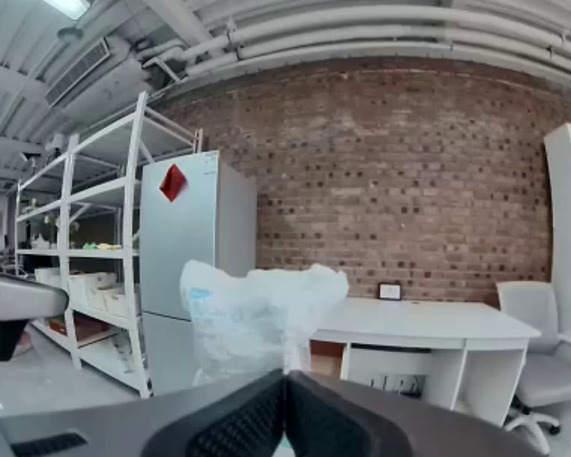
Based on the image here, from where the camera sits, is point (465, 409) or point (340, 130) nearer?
point (465, 409)

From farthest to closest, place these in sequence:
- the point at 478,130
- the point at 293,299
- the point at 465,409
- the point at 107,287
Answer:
1. the point at 107,287
2. the point at 478,130
3. the point at 465,409
4. the point at 293,299

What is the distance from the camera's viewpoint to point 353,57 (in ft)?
4.975

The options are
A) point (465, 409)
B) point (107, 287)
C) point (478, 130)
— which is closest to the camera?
point (465, 409)

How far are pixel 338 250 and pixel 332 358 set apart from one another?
694 millimetres

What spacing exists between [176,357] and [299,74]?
2.105m

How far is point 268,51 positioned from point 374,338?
6.379 ft

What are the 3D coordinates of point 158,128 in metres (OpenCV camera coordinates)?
(-0.844, -0.685, 1.369)

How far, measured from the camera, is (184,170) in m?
1.085

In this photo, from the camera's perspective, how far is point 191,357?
3.326ft

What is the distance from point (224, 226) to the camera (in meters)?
1.122

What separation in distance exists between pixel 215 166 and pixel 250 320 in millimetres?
1032

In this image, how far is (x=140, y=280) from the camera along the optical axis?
1.128 meters

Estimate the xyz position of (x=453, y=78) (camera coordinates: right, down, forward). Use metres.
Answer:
(1.207, -1.139, 1.296)

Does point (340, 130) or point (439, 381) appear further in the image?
point (340, 130)

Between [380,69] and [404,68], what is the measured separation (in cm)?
18.2

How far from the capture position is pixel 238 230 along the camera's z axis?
49.97 inches

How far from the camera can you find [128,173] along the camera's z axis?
1148 mm

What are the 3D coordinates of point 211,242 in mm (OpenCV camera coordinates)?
(-344, 62, 1017)

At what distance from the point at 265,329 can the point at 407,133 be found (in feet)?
5.458

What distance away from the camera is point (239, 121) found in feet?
5.666

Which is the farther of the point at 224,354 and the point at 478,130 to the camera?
the point at 478,130

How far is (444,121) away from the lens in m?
1.304
